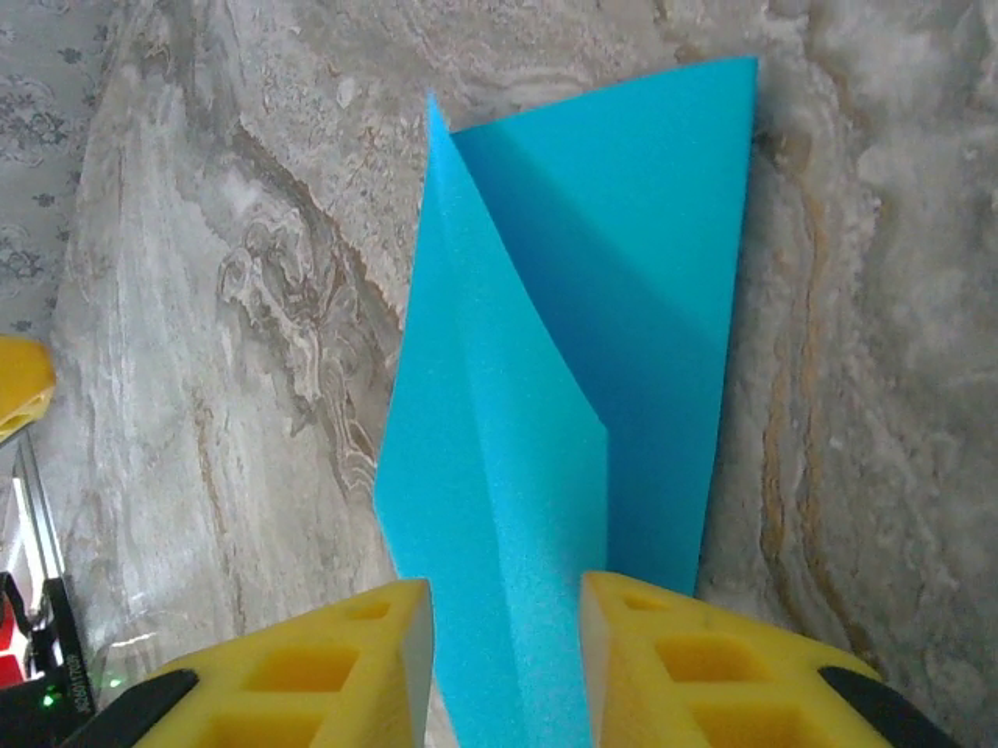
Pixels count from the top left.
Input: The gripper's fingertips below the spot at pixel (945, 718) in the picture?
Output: No.
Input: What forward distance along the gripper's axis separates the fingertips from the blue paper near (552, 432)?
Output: Something like 3.5cm.
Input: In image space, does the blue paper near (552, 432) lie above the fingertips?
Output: Yes.
